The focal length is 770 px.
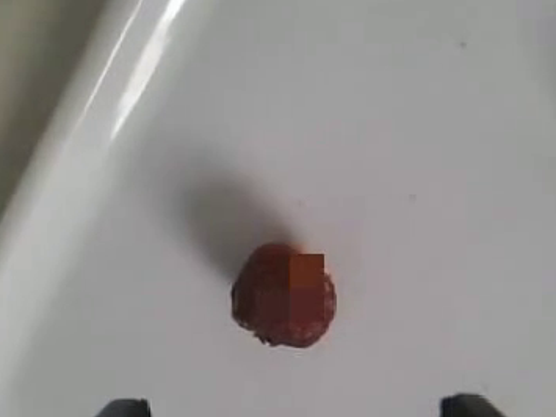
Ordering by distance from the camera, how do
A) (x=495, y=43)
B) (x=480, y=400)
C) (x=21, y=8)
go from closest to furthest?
(x=480, y=400) < (x=495, y=43) < (x=21, y=8)

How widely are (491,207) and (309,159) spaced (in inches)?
1.74

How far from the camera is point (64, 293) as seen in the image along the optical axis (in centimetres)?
20.7

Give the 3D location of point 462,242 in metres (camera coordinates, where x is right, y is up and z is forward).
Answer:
(0.044, -0.008, 0.183)

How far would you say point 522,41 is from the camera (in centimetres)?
17.0

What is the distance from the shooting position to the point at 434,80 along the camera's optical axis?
0.175 metres

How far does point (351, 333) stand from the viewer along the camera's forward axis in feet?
0.638

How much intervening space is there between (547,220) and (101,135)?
0.357 ft

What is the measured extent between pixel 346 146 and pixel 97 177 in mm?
63

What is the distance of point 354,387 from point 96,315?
0.234 ft

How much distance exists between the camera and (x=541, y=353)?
0.613ft

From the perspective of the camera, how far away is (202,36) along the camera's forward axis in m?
0.182

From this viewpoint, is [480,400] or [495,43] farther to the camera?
[495,43]

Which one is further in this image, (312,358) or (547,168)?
(312,358)

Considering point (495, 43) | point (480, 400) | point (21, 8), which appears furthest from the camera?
point (21, 8)

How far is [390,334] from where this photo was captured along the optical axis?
0.193 m

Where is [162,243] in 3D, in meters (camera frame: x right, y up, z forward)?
(-0.030, -0.009, 0.198)

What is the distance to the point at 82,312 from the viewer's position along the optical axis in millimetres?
208

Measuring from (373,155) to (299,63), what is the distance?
0.027 meters

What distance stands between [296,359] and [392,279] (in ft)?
0.110

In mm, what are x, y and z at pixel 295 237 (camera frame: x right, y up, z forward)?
(4, -7, 191)

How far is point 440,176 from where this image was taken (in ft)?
0.591
